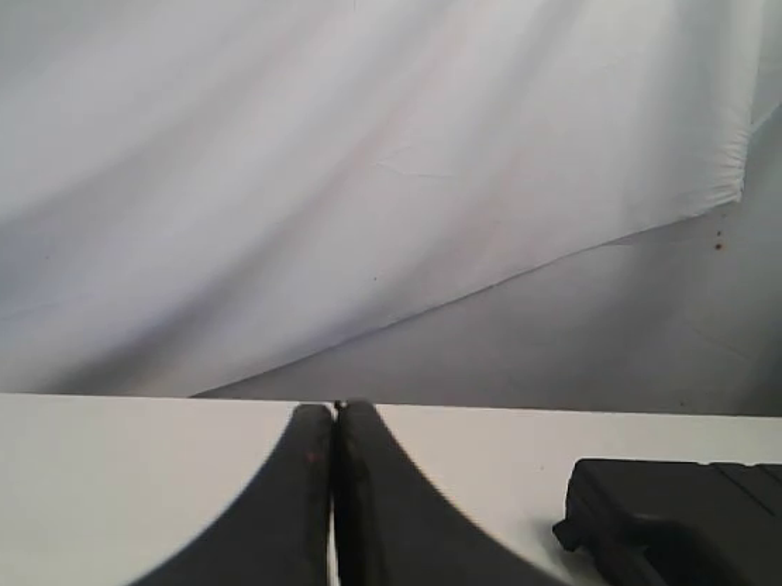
[request] What's the distance between the gripper's fingertips and the case, in centimetres?
[reply] 42.4cm
